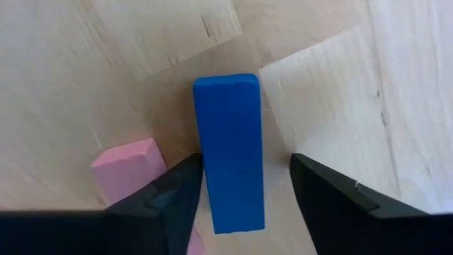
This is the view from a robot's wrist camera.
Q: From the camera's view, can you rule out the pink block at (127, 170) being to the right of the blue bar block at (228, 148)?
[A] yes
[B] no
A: A
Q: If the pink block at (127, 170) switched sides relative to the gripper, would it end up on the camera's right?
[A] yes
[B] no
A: A
